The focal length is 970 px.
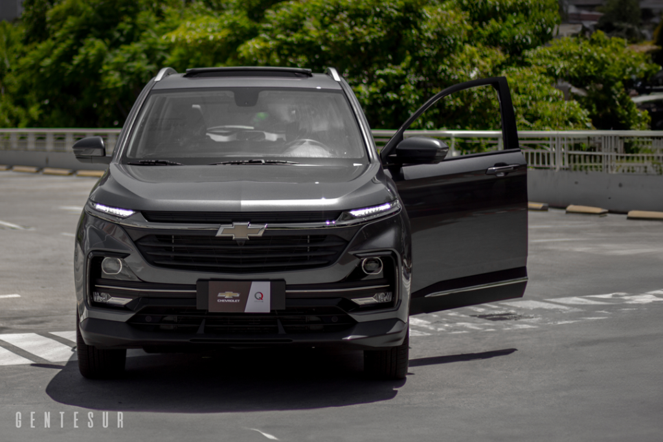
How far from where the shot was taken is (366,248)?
508 centimetres

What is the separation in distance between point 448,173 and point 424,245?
52 centimetres

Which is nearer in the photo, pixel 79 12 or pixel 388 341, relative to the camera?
pixel 388 341

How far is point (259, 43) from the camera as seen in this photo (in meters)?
30.5

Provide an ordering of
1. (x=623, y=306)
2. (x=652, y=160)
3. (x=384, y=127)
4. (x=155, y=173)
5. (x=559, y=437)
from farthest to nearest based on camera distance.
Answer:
(x=384, y=127), (x=652, y=160), (x=623, y=306), (x=155, y=173), (x=559, y=437)

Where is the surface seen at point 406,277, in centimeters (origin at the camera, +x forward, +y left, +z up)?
(533, -42, -31)

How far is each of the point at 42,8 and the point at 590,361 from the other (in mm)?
50316

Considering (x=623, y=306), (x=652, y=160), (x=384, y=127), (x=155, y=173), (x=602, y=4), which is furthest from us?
(x=602, y=4)

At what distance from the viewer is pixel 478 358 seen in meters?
6.41

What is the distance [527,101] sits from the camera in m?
27.9

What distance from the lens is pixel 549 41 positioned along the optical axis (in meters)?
32.9

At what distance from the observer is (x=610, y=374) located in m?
5.88

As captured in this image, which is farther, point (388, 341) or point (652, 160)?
point (652, 160)

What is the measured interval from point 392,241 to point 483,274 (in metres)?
1.39

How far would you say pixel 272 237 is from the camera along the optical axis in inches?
198

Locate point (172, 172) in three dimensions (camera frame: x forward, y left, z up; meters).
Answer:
(5.55, 0.91, 0.28)

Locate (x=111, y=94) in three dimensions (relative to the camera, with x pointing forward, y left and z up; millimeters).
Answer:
(45656, 10366, 5985)

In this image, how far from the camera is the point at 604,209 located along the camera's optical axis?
16.9 metres

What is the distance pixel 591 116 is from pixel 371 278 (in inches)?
1098

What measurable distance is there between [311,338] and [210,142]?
5.54 ft

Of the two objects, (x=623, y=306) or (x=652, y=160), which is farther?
(x=652, y=160)

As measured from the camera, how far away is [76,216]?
17.0 m

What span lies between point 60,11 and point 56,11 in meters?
0.28
